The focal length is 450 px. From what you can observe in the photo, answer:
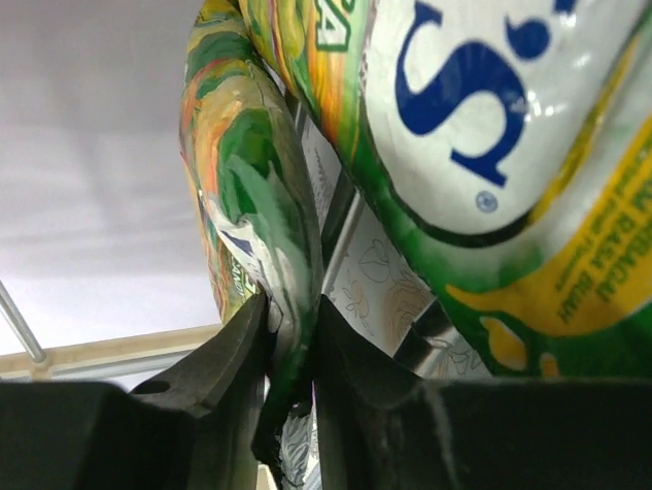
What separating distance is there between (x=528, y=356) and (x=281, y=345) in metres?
0.067

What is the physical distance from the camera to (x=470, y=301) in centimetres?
6.2

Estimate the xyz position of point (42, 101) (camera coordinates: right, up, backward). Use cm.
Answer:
(-18.7, 9.5, -27.9)

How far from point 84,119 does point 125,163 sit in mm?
52

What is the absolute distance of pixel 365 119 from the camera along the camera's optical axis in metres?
0.067

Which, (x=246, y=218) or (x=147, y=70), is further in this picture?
(x=147, y=70)

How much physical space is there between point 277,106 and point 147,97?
0.761ft

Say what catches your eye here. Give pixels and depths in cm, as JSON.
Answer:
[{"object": "green-yellow bag", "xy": [247, 184], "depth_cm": 10.1}]

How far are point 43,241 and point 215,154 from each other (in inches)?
14.70

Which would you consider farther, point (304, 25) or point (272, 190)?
point (272, 190)

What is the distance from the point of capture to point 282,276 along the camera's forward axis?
0.340ft

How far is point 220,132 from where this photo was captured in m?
0.109

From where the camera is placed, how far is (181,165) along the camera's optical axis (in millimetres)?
364

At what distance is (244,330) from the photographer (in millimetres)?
105

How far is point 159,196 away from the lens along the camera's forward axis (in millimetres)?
390

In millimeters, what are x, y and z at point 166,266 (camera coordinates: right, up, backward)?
(-182, -24, -493)

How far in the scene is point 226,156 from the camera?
4.15 inches

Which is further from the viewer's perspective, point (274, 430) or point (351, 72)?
point (274, 430)
